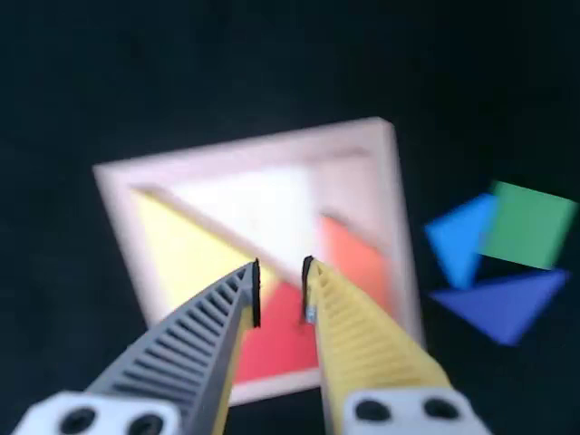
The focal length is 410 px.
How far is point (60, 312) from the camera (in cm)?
18.9
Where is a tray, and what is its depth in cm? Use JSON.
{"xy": [244, 152], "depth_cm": 17.6}
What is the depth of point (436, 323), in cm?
20.6
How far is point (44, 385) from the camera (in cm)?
19.7
